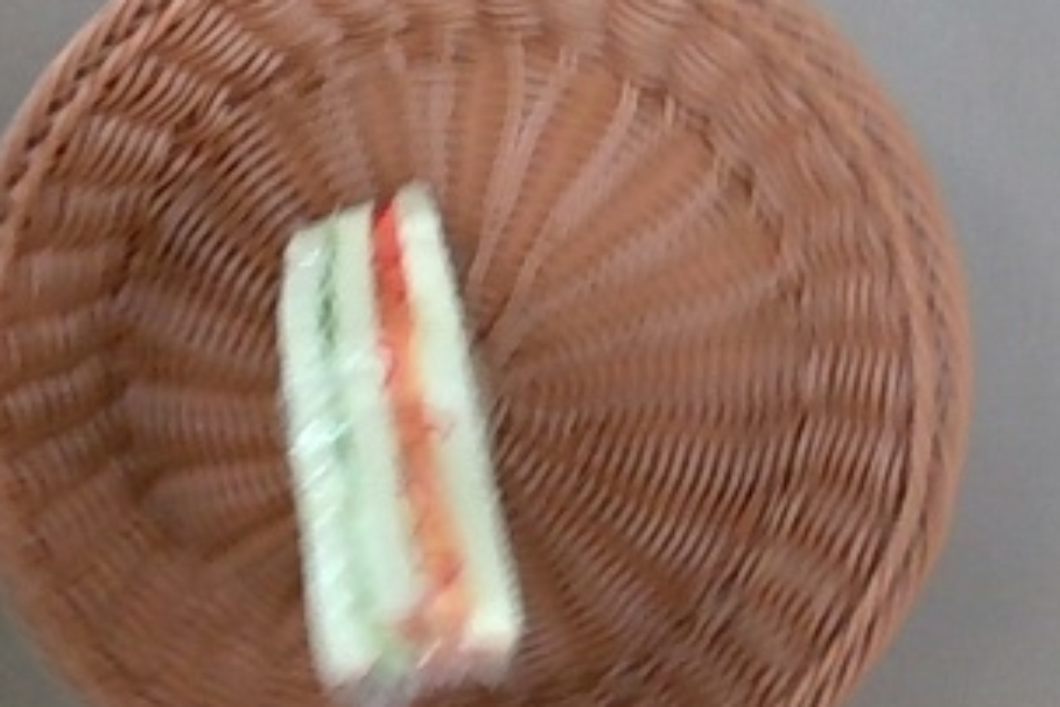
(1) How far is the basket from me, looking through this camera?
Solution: 41.3cm
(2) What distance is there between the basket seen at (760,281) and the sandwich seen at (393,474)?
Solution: 14.1cm
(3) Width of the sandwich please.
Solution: 5.2cm
